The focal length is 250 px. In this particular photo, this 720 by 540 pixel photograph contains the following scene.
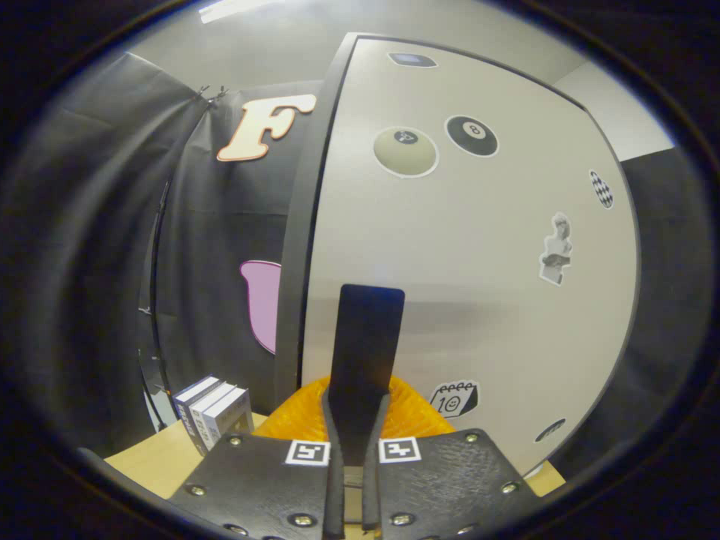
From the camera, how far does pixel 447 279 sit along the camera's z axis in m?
0.14

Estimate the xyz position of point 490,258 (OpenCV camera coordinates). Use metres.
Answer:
(0.083, -0.009, 0.141)

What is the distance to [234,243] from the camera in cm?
51.4

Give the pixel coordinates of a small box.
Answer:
(211, 412)

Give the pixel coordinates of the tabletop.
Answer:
[152, 460]

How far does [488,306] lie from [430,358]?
0.05 m

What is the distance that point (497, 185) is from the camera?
0.14 meters

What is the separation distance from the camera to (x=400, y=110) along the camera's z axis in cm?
13.7

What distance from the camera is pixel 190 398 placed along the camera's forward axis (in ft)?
0.83

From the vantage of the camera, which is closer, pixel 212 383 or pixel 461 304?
pixel 461 304

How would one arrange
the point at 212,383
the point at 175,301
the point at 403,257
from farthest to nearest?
the point at 175,301
the point at 212,383
the point at 403,257

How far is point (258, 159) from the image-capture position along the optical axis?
509 mm

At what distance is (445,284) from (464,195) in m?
0.07

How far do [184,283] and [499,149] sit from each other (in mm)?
665

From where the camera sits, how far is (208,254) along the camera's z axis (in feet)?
1.68

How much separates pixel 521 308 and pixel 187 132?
89.0cm

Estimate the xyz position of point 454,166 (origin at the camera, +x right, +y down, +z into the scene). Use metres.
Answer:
(0.062, -0.078, 0.139)

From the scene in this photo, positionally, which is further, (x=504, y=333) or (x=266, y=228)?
(x=266, y=228)

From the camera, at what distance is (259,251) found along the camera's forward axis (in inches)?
20.09
